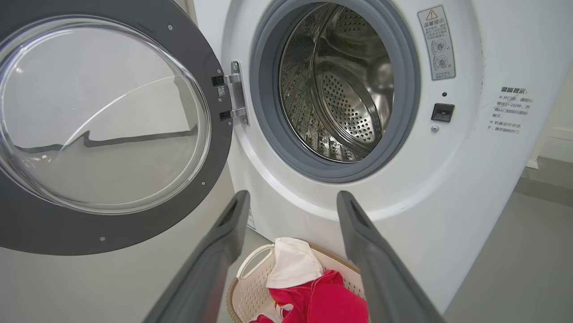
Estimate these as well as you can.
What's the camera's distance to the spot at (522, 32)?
19.7cm.
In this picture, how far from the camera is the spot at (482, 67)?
23.0cm.
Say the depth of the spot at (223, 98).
50.2cm.
